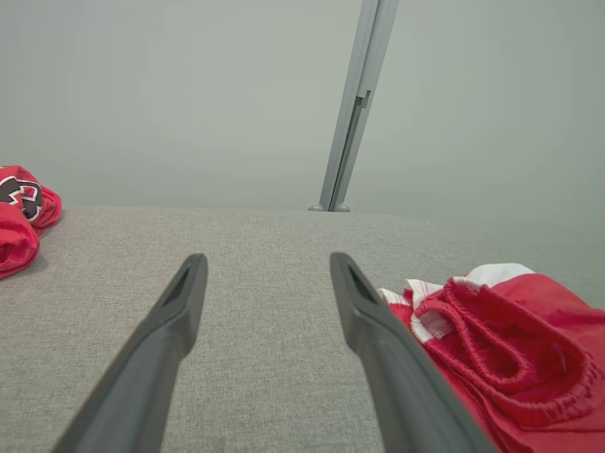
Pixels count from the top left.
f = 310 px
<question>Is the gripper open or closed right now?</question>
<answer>Open</answer>
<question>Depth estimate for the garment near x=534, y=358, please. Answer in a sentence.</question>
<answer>From where the picture was taken, the garment near x=534, y=358 is about 20.6 centimetres away.</answer>
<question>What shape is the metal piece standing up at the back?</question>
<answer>Long, straight and narrow</answer>
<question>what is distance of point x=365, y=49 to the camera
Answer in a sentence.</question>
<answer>The camera depth at point x=365, y=49 is 59.8 centimetres.</answer>
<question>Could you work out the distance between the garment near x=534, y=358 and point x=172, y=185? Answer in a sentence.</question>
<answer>The distance of the garment near x=534, y=358 from point x=172, y=185 is about 63.4 centimetres.</answer>
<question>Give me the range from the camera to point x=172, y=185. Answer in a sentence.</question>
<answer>In camera coordinates, point x=172, y=185 has a depth of 65.0 centimetres.</answer>
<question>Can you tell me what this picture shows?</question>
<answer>Two gripper fingers reach over a grey fabric-like surface with crumpled red cloth items on the left and right, and a metal post stands in front of a pale background.</answer>
